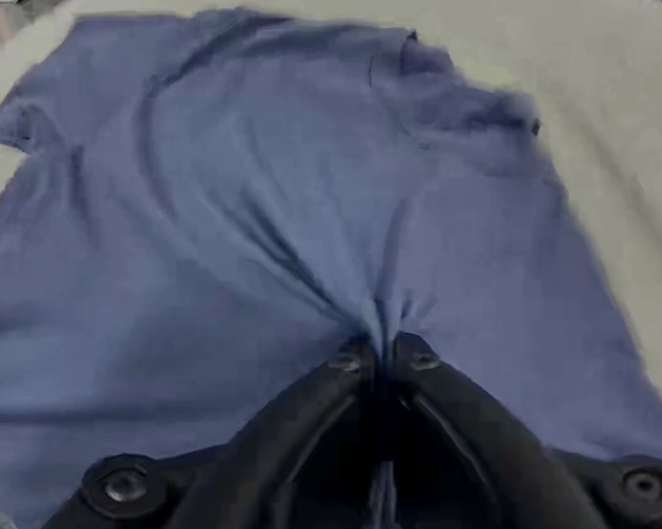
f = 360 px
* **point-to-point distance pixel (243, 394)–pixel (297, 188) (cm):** 9
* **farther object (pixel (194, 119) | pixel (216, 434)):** pixel (194, 119)
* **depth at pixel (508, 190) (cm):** 17
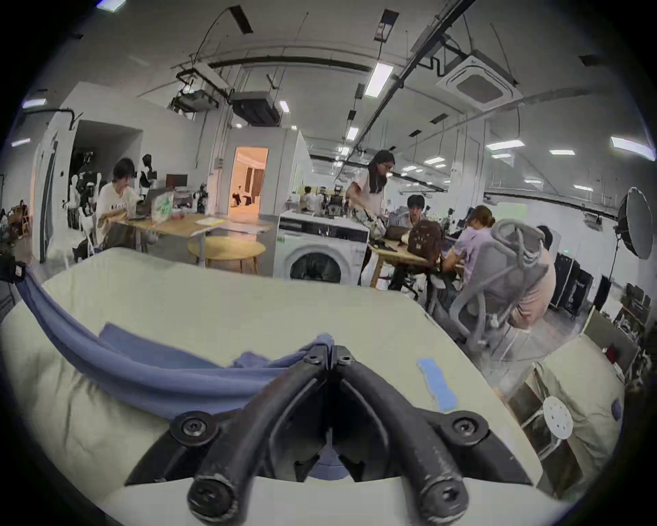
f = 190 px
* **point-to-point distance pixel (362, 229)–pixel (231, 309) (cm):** 91
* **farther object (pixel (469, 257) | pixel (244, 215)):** pixel (244, 215)
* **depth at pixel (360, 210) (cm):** 149
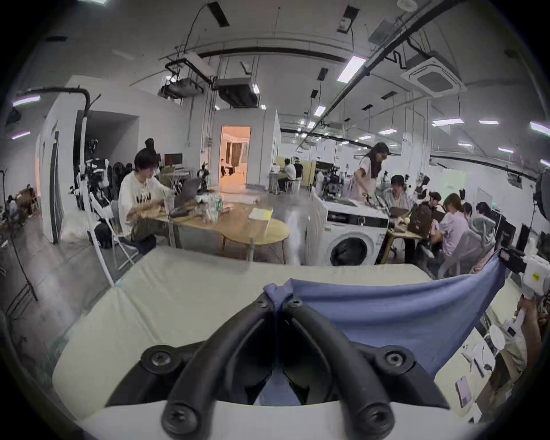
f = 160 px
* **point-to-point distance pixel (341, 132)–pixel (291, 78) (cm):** 340
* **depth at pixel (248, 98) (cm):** 424
